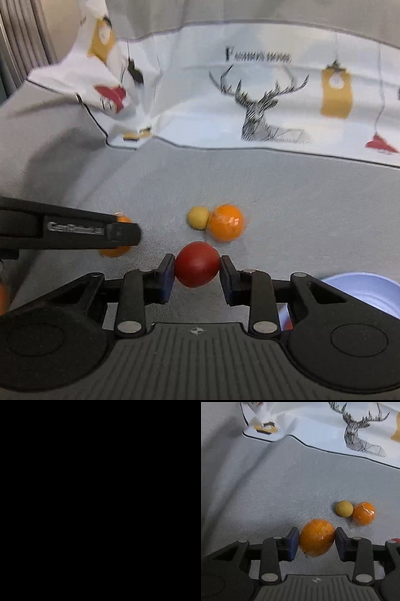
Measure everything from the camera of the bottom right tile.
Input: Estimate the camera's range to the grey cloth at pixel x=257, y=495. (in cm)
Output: Approximately 24.2 centimetres
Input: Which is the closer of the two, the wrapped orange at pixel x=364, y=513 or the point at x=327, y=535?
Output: The point at x=327, y=535
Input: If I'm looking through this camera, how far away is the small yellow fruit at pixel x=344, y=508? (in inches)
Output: Approximately 9.7 inches
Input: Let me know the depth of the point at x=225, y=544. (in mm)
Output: Approximately 192 millimetres
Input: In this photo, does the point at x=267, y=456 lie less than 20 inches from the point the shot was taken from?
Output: Yes
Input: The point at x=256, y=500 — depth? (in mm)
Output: Approximately 237 millimetres
